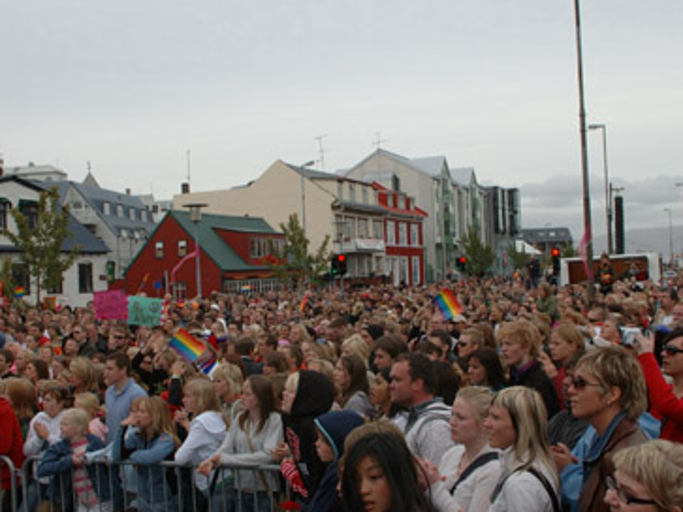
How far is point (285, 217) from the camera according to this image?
63.5 meters

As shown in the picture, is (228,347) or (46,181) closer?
(228,347)

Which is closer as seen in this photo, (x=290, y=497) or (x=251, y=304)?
(x=290, y=497)

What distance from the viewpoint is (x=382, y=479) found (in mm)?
3540

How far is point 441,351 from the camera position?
311 inches

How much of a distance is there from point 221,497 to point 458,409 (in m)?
2.27

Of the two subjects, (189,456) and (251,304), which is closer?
(189,456)

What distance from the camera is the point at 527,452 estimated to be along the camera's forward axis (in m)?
3.81

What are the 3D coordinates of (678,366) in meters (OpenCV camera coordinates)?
(2.00, 0.66, 4.62)

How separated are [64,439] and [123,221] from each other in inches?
2464

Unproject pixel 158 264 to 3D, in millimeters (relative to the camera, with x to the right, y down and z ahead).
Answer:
(-12766, 602, 53405)

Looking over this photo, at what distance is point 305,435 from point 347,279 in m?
54.3

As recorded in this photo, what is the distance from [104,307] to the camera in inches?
618

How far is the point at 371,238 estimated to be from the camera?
6850 cm

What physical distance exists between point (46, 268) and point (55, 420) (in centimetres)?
2980

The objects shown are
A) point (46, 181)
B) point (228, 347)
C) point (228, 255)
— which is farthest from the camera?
point (46, 181)

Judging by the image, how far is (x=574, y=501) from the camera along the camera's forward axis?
3757mm

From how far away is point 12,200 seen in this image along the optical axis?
41294 millimetres

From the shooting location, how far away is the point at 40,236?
34884mm

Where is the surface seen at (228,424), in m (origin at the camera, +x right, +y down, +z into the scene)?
(-0.91, 1.35, 6.13)

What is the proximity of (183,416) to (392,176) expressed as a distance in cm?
7101

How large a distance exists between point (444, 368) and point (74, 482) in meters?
3.21

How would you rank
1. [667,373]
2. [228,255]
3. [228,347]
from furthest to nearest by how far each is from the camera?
[228,255], [228,347], [667,373]
